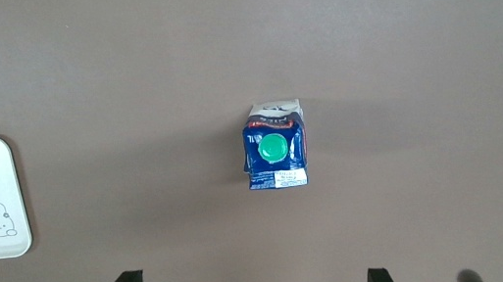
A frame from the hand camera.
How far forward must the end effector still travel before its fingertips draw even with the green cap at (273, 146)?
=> 27.0 cm
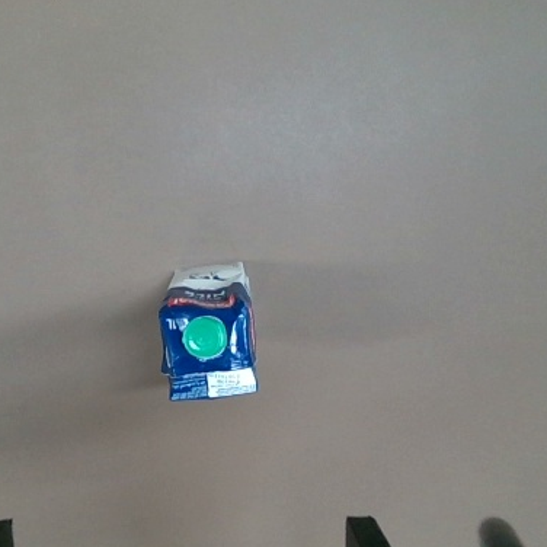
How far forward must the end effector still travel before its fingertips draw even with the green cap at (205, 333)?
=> 26.4 cm
